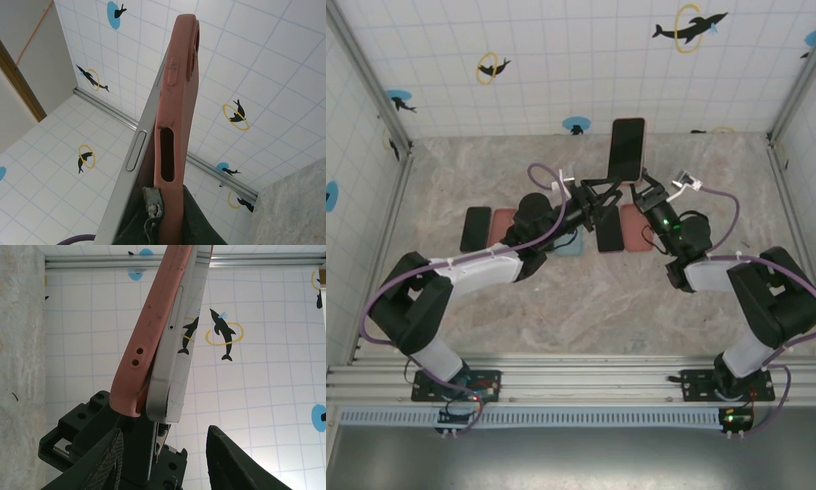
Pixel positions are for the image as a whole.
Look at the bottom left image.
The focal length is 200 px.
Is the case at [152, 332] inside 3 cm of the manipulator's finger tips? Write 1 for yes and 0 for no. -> 0
